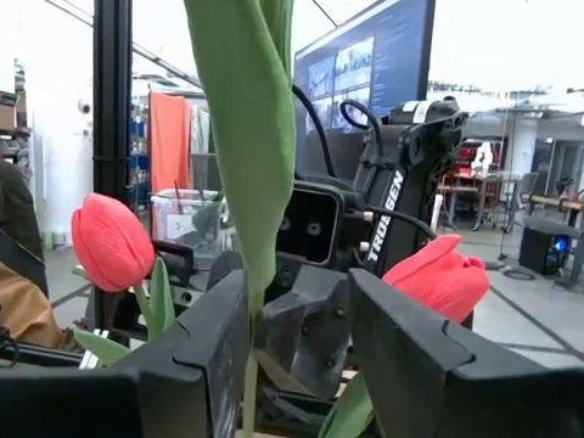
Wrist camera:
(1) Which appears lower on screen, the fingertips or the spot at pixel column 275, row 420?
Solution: the spot at pixel column 275, row 420
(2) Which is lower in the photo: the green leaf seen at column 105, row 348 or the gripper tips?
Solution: the green leaf seen at column 105, row 348
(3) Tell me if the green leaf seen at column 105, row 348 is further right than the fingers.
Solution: no
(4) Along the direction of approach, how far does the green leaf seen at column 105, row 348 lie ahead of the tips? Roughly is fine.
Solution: 0.05 m
